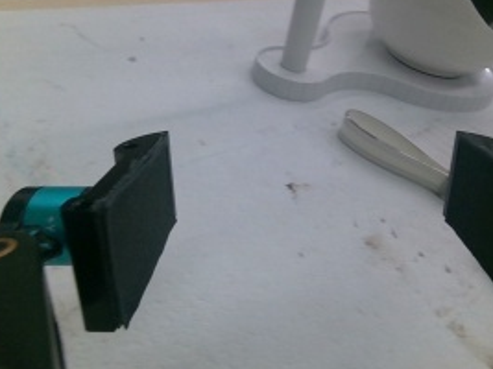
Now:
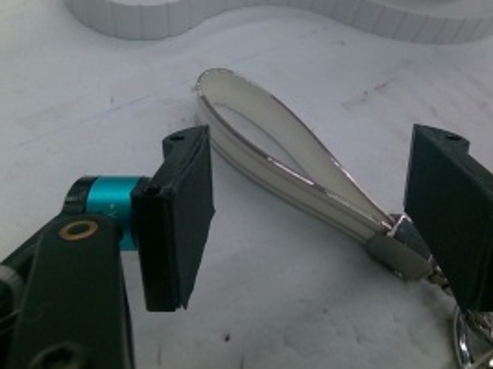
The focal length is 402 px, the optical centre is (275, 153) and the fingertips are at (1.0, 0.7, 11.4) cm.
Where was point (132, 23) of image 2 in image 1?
[295, 91]
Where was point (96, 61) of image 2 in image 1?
[280, 109]
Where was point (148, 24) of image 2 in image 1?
[303, 93]
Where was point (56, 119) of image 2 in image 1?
[263, 134]
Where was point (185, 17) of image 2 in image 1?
[320, 91]
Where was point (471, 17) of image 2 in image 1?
[470, 96]
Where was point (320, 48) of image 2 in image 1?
[389, 111]
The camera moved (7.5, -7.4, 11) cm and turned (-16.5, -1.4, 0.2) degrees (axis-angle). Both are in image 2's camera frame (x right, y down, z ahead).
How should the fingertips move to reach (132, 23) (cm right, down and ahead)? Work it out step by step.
Same point in image 1: (295, 91)
Lens distortion: small
Without the rotation = (295, 91) rotated by (16.5, 1.4, -0.2) degrees = (307, -37)
Disparity in x = 307 - 132 = 175 px
Pixels from centre = 307 - 275 = 32 px
Depth = (focal length * move right - pixels from centre * move ahead) / disparity = (402 * 7.5 - 32 * 11) / 175 = (3015 - 352) / 175 = 2663 / 175 = 15.2 cm
Right of the camera = (x - centre x) * depth / focal length = (132 - 275) * 15.2 / 402 = -5.4 cm
Down from the camera = (y - centre y) * depth / focal length = (23 - 153) * 15.2 / 402 = -4.9 cm
From the fingertips = (right, down, depth) - fingertips = (-5.4, -4.9, 15.2) - (1.0, 0.7, 11.4) = (-6.4, -5.6, 3.8) cm
Between the fingers? no
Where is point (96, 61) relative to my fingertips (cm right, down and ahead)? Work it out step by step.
Same point in image 1: (280, 109)
Lens distortion: small
Without the rotation = (280, 109) rotated by (16.5, 1.4, -0.2) degrees = (290, -16)
Disparity in x = 290 - 96 = 194 px
Pixels from centre = 290 - 275 = 15 px
Depth = (focal length * move right - pixels from centre * move ahead) / disparity = (402 * 7.5 - 15 * 11) / 194 = (3015 - 165) / 194 = 2850 / 194 = 14.7 cm
Right of the camera = (x - centre x) * depth / focal length = (96 - 275) * 14.7 / 402 = -6.5 cm
Down from the camera = (y - centre y) * depth / focal length = (61 - 153) * 14.7 / 402 = -3.4 cm
From the fingertips = (right, down, depth) - fingertips = (-6.5, -3.4, 14.7) - (1.0, 0.7, 11.4) = (-7.5, -4.1, 3.3) cm
Between the fingers? no
